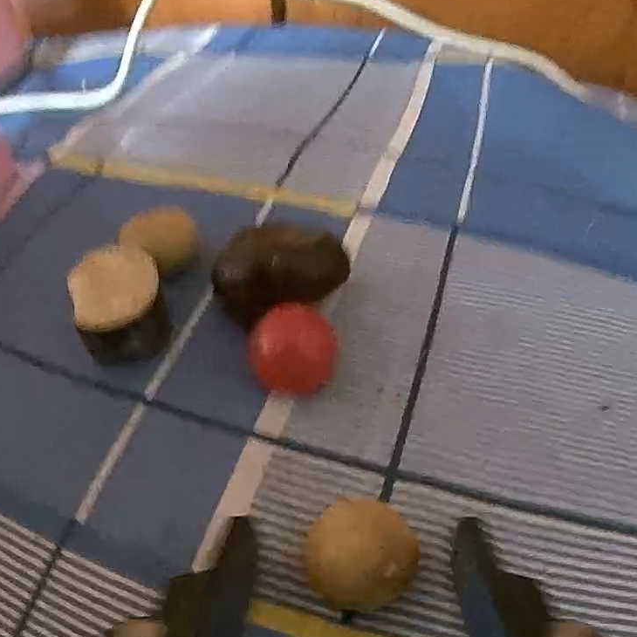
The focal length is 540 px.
Suppose the tan-topped dark cylinder at column 119, row 301 and the dark brown fruit at column 281, row 270 swapped positions. From the camera's view, which side of the tan-topped dark cylinder at column 119, row 301 would the dark brown fruit at column 281, row 270 sit on, right or left? Answer: left
Rotate the picture 90 degrees clockwise: which edge, bottom or top, is the tan-topped dark cylinder at column 119, row 301 now closer to? Answer: top
Printing this photo line by line beginning at the top, would the tan-topped dark cylinder at column 119, row 301 start printing later than the tan round fruit at column 363, row 553? Answer: no
